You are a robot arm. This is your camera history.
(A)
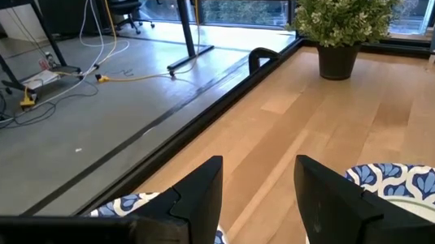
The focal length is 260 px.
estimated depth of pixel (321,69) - 0.55m
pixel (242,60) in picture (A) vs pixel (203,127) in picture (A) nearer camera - Pixel (203,127) in picture (A)
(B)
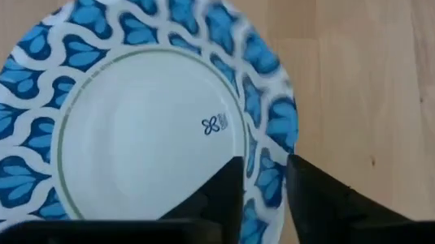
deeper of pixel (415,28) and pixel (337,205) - Pixel (415,28)
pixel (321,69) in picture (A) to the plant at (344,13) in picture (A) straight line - 0.13m
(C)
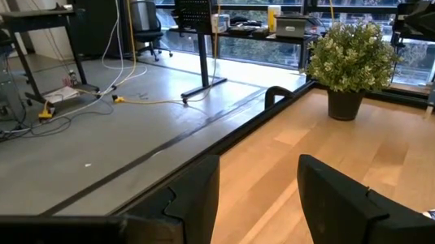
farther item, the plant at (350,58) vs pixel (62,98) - Pixel (62,98)
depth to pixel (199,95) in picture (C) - 3.16m
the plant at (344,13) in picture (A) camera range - 0.44m
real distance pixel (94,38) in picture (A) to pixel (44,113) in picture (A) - 2.12m
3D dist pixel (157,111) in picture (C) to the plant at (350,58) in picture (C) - 2.46m
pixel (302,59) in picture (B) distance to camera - 0.23m
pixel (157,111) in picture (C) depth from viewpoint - 2.81m
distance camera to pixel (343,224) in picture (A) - 0.07m
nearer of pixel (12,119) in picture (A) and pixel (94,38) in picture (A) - Pixel (12,119) in picture (A)
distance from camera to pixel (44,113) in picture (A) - 2.52m
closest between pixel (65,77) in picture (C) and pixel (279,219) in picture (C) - Pixel (279,219) in picture (C)
